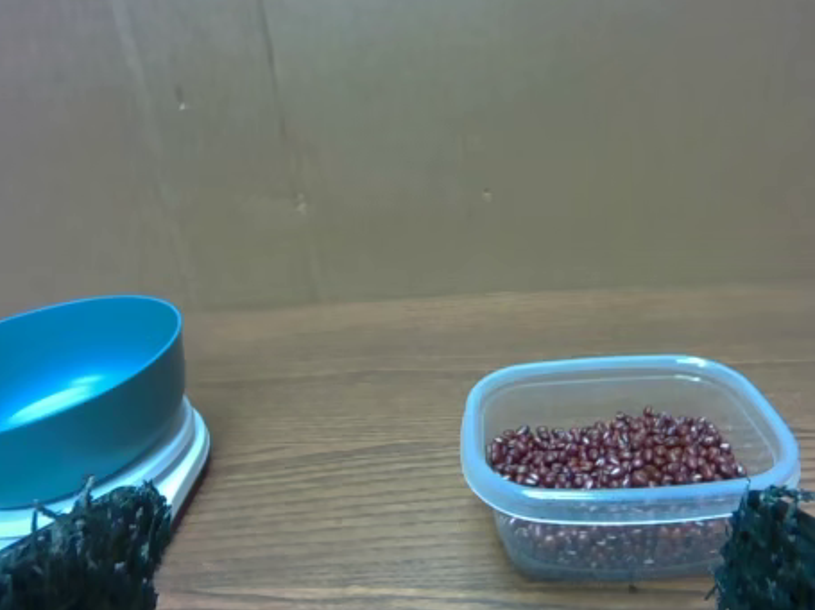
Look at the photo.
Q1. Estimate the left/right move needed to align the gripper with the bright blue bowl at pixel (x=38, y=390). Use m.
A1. 0.295 meters to the left

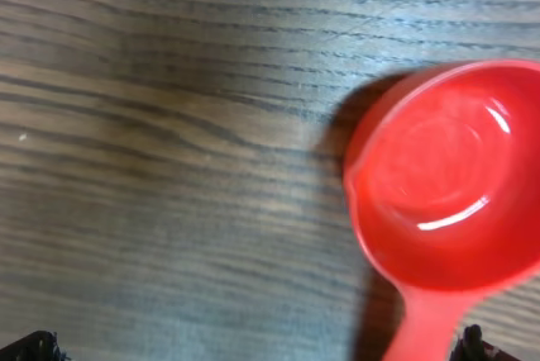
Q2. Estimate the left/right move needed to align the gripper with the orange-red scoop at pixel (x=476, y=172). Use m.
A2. 0.069 meters to the right

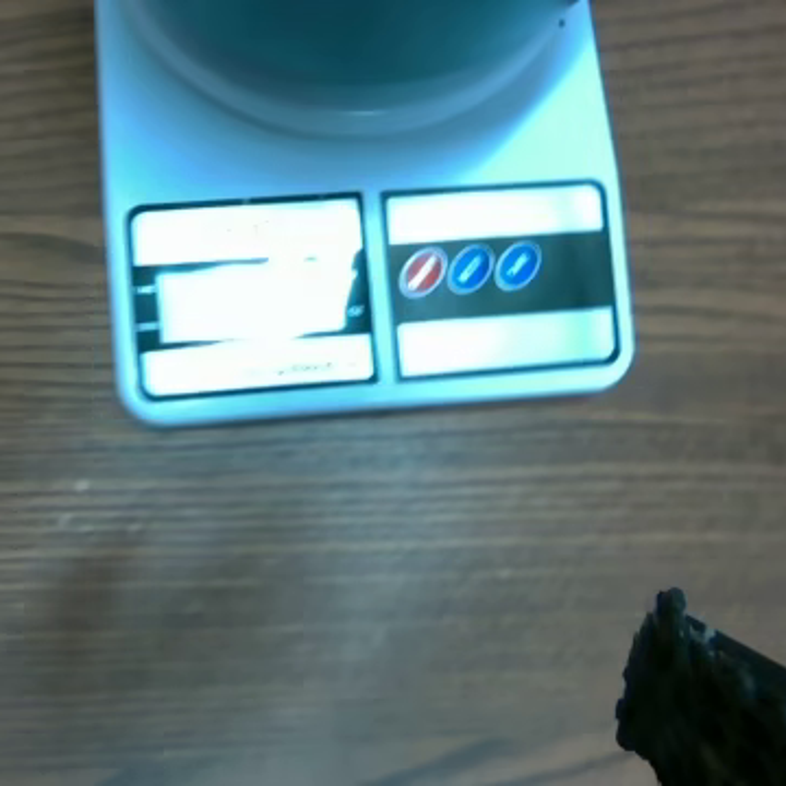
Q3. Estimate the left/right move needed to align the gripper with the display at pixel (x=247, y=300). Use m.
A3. 0.016 meters to the left

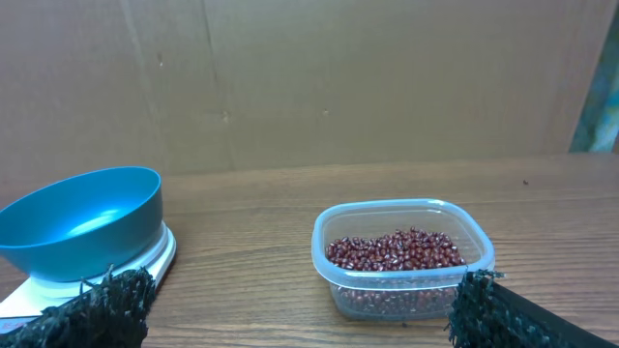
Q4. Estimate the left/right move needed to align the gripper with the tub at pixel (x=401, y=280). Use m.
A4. 0.075 meters to the right

